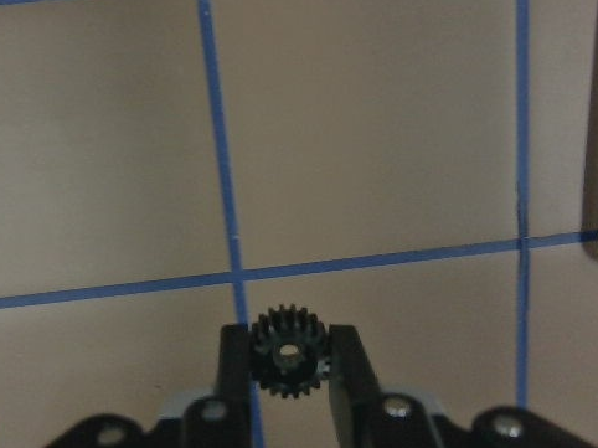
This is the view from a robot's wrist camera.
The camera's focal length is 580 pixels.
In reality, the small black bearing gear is 18 millimetres wide.
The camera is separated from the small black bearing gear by 147 millimetres.
